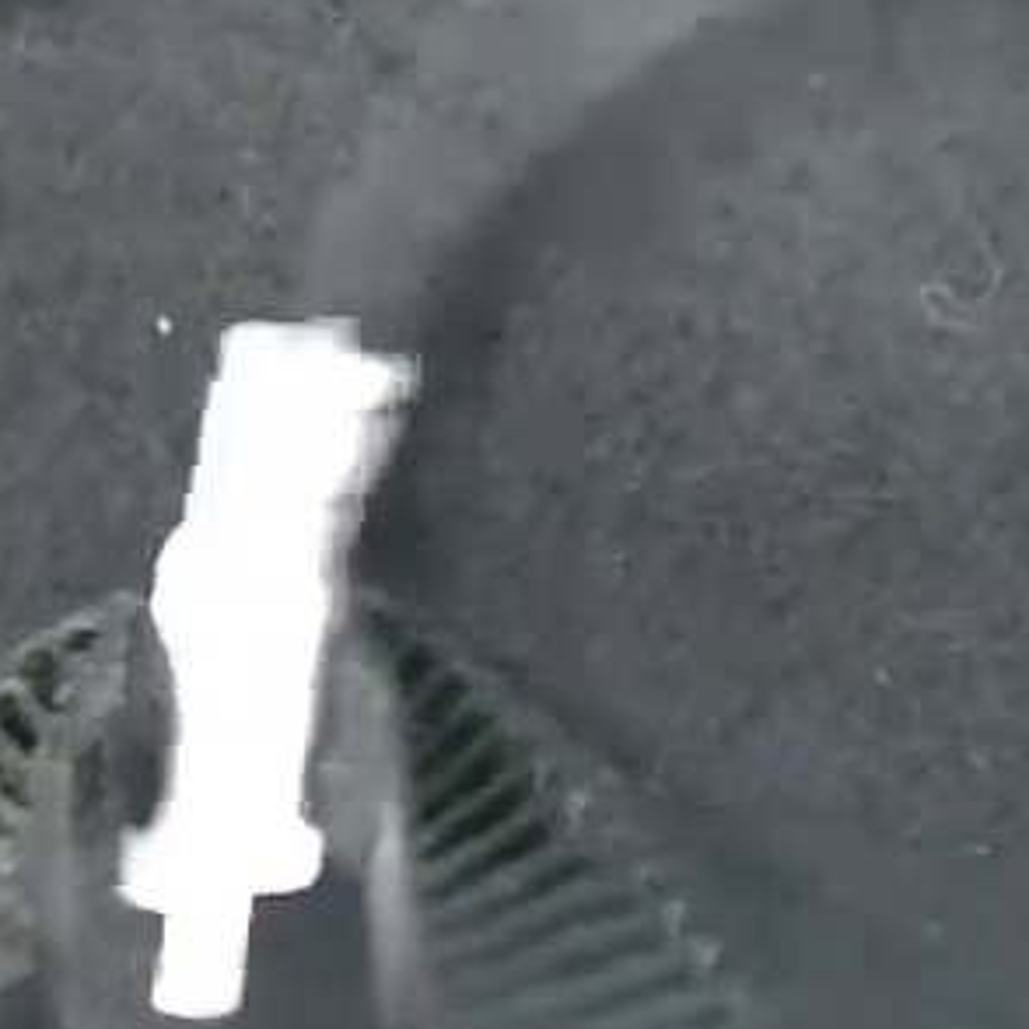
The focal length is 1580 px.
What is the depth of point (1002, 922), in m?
0.12
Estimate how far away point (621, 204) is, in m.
0.12
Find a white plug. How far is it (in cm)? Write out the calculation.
Position in the image: (274, 488)
Opposite edges: (180, 1018), (314, 320)
Span in pixels = √((314 - 180)² + (1018 - 320)²) = 711 px
True span ≈ 5.3 cm
Depth = focal length · true span / span in pixels = 1580 · 5.3 / 711 = 11.8 cm
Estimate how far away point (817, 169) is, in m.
0.11
